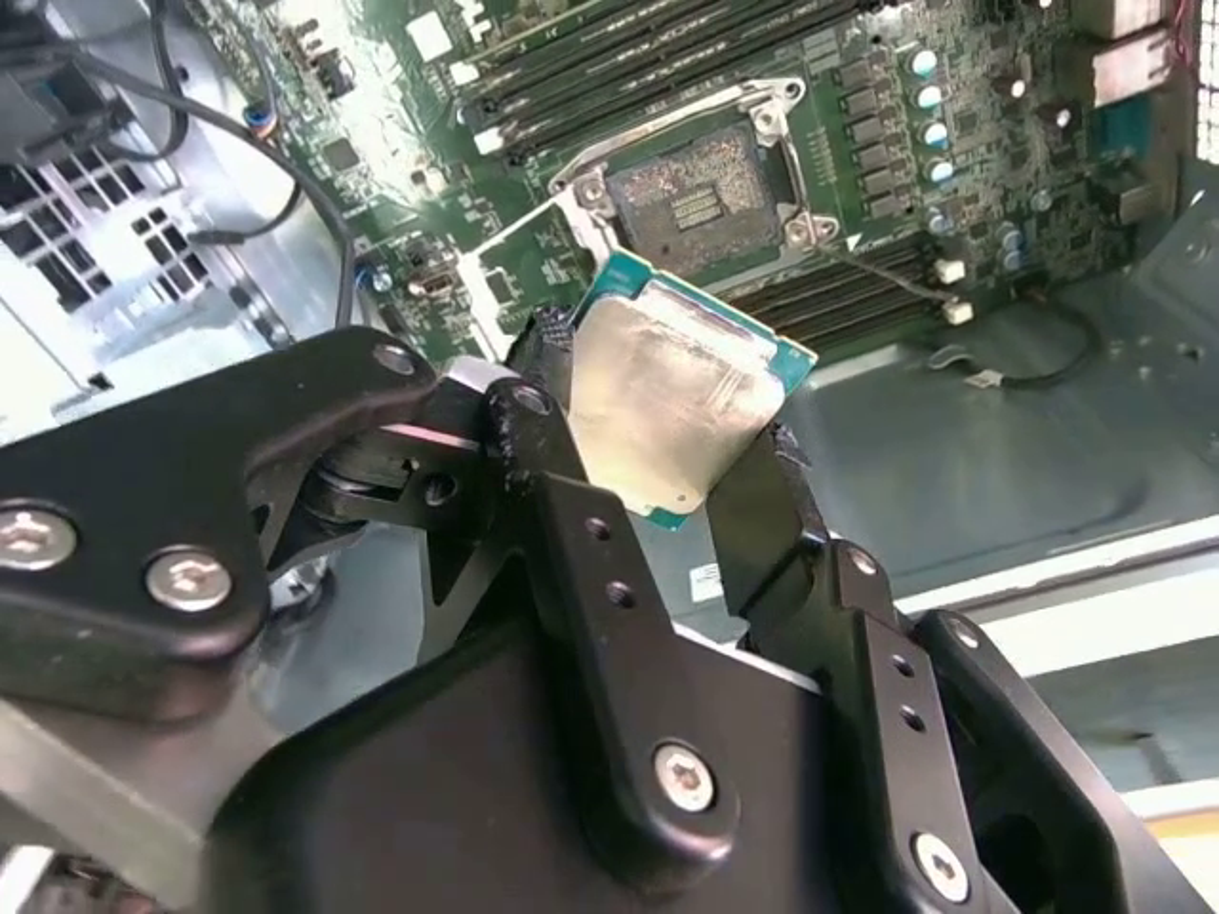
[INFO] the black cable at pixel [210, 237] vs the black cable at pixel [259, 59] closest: the black cable at pixel [259, 59]
